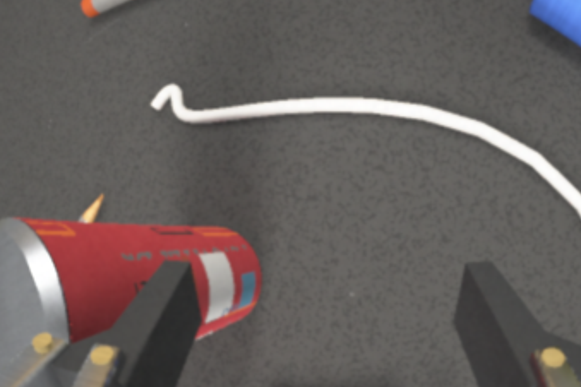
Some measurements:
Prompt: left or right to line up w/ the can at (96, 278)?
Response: left

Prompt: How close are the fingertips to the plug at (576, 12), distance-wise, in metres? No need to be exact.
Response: 0.18 metres

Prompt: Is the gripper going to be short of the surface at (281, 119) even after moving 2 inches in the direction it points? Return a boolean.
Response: true

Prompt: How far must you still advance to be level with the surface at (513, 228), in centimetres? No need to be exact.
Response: 7 centimetres

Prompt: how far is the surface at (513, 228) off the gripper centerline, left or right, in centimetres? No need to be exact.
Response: 9 centimetres right

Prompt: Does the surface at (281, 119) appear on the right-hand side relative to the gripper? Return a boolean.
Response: false

